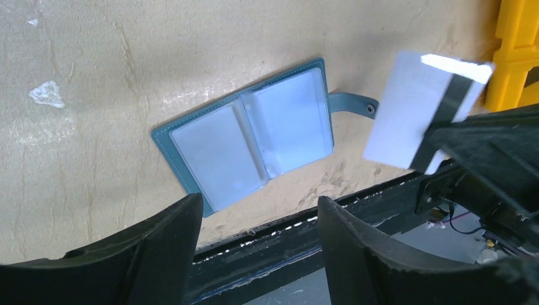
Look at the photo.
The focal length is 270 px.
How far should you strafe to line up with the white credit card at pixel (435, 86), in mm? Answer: 108 to the right
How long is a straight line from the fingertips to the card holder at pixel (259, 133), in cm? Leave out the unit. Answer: 10.6
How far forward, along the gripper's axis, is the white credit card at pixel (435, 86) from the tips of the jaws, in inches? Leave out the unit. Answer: 2.5
